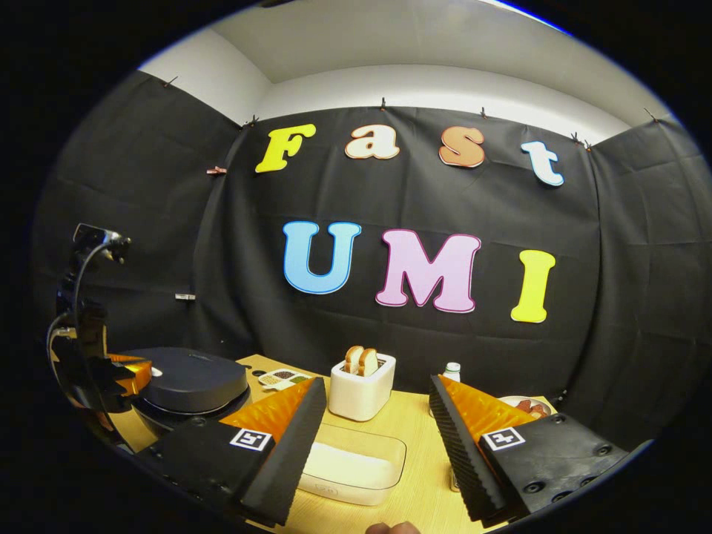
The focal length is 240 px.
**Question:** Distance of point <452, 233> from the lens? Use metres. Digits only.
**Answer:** 0.813

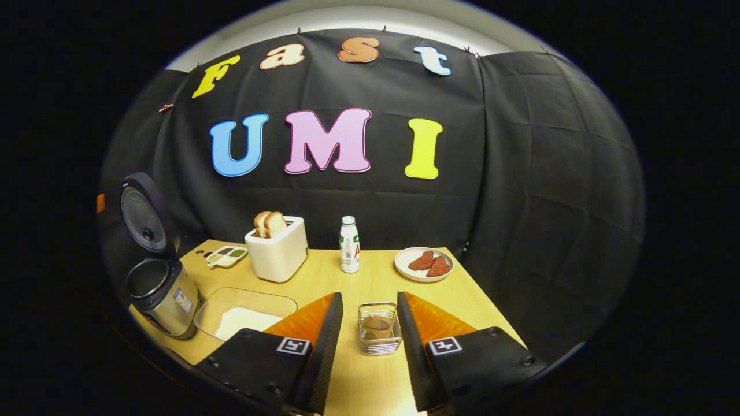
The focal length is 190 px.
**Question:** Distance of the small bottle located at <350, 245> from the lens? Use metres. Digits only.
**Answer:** 0.553

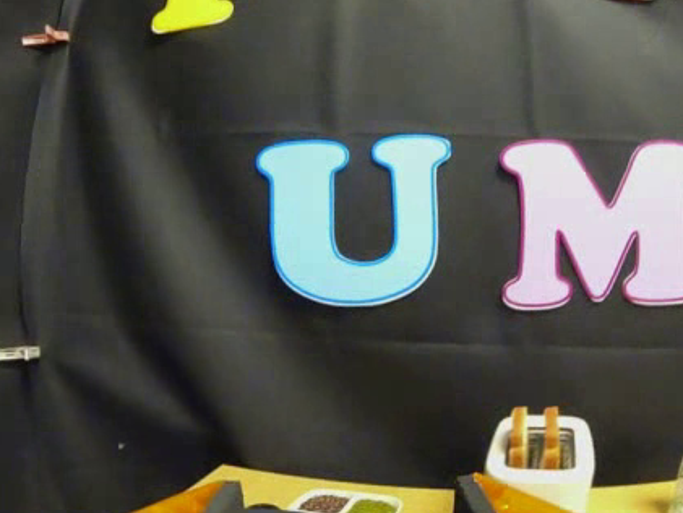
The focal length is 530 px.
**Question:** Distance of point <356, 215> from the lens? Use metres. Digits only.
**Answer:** 0.855

